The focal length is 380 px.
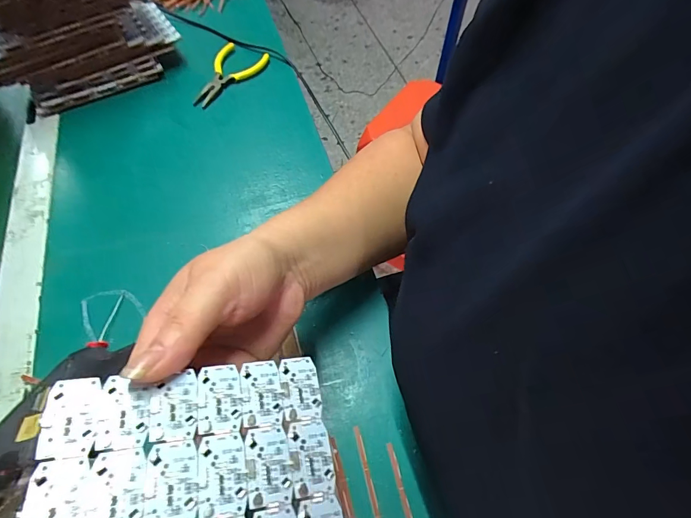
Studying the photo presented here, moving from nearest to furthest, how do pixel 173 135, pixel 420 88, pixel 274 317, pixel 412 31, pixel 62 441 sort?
pixel 62 441
pixel 274 317
pixel 173 135
pixel 420 88
pixel 412 31

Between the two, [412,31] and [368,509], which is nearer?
[368,509]

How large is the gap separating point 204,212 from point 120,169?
12.5 cm

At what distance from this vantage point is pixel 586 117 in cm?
15.7

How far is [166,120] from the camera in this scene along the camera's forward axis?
0.479 metres

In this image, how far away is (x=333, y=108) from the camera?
5.621 ft

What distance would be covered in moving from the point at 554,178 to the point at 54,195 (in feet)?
1.558

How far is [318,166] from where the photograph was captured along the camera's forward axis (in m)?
0.443

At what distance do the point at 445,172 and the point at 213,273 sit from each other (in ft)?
0.433

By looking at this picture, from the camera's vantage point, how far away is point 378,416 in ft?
0.983

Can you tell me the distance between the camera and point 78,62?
1.522 feet

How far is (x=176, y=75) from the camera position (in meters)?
0.528

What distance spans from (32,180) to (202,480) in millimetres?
434

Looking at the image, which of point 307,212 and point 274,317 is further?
point 307,212

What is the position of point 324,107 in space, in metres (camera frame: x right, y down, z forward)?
(-0.092, -0.670, 1.694)

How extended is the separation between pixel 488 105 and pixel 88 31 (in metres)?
0.488

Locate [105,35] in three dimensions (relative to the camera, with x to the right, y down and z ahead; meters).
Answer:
(-0.288, -0.268, 0.460)

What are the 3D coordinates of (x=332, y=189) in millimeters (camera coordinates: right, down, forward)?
(-10, -52, 289)

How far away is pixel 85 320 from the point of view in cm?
33.7

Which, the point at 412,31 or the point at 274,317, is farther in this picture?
the point at 412,31

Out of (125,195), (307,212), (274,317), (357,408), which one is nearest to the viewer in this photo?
(274,317)

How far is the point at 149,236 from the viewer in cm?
38.3

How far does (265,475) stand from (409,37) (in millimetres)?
2365
